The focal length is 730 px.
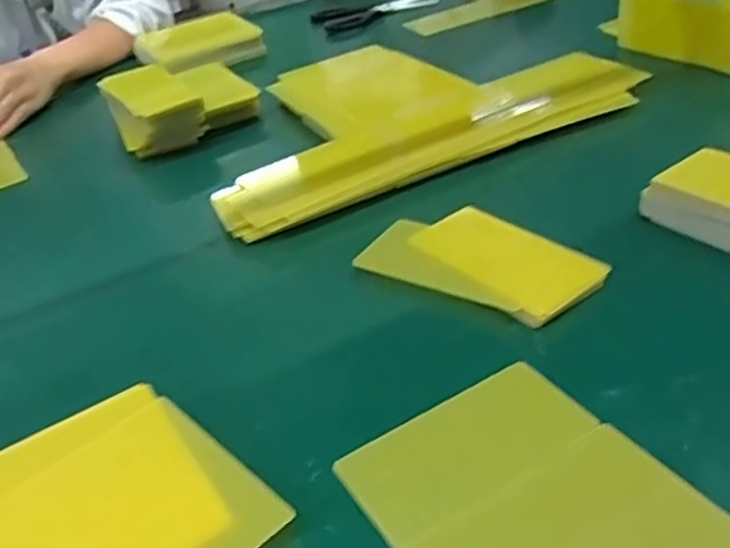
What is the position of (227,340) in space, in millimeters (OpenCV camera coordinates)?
(-96, 47, 509)

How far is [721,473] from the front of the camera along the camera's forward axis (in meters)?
0.36

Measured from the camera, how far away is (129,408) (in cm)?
44.0

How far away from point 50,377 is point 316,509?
0.871ft

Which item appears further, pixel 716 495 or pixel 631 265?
pixel 631 265

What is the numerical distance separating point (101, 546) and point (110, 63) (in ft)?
2.65

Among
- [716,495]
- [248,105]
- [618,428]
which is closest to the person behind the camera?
[716,495]

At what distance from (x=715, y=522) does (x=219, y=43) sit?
84.3 cm

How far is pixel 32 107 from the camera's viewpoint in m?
0.89

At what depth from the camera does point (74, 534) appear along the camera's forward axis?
37.2cm

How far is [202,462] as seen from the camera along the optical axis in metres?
0.40

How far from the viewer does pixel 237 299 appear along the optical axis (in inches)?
21.86

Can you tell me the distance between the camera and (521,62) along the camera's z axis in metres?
1.18

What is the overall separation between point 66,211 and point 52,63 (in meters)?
0.30

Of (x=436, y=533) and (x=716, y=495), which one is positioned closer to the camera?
(x=716, y=495)

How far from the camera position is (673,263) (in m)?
0.57

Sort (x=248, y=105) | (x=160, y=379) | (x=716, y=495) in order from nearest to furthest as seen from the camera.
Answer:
(x=716, y=495) → (x=160, y=379) → (x=248, y=105)

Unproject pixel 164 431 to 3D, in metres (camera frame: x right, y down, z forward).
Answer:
(-0.117, 0.092, 0.422)

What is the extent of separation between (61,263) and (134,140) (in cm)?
16.7

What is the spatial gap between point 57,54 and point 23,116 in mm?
107

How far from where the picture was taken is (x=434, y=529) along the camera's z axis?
42.8 centimetres

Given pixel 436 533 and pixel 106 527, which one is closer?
pixel 106 527

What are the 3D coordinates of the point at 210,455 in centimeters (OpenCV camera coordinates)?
(-8.6, 10.1, 40.3)
